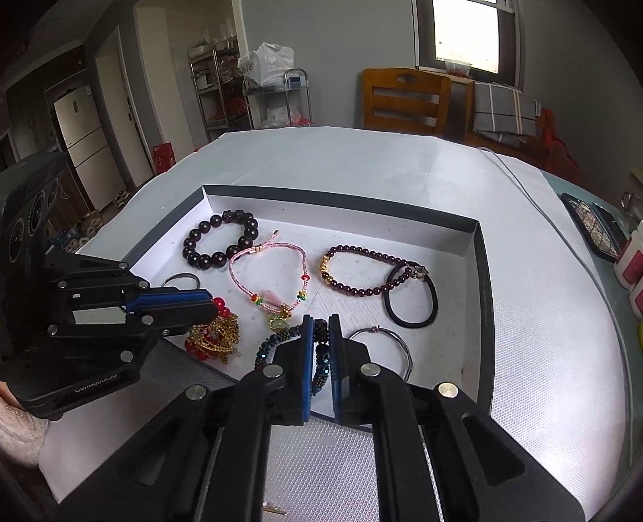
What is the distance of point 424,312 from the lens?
166 mm

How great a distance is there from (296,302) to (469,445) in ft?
0.471

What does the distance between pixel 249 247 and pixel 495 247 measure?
0.805 feet

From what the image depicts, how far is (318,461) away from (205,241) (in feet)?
0.762

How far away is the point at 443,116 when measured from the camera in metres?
0.827

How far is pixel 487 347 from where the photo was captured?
4.21 inches

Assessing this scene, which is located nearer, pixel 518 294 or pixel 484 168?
pixel 518 294

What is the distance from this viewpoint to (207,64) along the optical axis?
1.605m

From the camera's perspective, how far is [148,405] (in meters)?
0.128

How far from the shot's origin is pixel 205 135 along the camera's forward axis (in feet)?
7.144

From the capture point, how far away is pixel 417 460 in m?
0.041

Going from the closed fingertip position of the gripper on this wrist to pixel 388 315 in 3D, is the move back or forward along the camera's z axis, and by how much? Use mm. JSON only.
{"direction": "forward", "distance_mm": 39}

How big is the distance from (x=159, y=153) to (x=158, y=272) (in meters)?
2.235

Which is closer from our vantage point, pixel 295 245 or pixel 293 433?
pixel 293 433

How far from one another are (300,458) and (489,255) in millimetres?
233

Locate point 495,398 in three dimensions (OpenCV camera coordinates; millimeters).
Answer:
(117, 89, 114)

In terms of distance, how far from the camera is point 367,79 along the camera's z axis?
91.1cm

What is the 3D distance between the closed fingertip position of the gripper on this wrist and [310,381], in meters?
0.050

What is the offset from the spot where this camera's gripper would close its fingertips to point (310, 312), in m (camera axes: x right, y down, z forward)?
(-0.007, -0.001, 0.047)

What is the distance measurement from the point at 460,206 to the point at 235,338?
0.277 metres

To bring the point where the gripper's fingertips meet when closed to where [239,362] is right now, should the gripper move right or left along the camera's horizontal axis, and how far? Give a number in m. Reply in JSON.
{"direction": "left", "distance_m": 0.054}

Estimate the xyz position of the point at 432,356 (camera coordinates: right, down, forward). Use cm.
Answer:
(7.5, 6.1, 14.2)

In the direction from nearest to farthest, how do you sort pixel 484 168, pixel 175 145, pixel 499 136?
pixel 484 168
pixel 499 136
pixel 175 145

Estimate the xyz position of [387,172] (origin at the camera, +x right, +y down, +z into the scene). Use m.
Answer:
(0.099, -0.131, 0.327)

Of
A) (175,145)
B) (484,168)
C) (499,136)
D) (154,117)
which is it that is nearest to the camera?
(484,168)

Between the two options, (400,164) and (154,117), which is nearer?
(400,164)

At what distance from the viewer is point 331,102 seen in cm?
108.4
